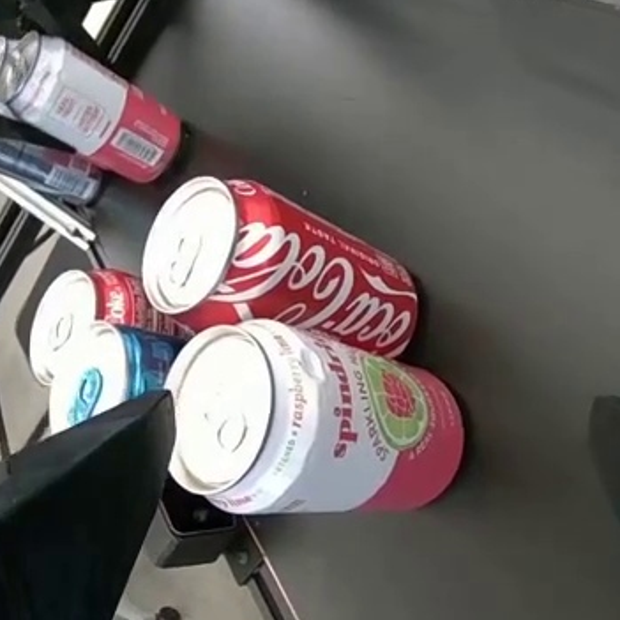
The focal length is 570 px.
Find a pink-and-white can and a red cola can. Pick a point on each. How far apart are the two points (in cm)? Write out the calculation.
Pink-and-white can: pixel (318, 423), depth ~ 17.7 cm
Red cola can: pixel (290, 279), depth ~ 21.4 cm
Offset across the image ~ 4.8 cm
Depth offset = 21.4 - 17.7 = 3.7 cm
Distance = sqrt(offset across the image**2 + depth offset**2) = sqrt(4.8**2 + 3.7**2) = 6.1 cm
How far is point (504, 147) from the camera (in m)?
0.281
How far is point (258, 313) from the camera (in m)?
0.211
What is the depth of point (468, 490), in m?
0.252
